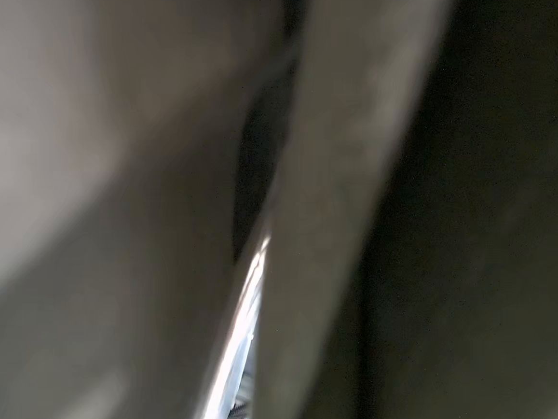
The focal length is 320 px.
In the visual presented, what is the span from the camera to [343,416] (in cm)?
6.0

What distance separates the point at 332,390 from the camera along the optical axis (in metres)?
0.058

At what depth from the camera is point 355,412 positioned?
0.203ft

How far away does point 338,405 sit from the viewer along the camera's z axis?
59 millimetres
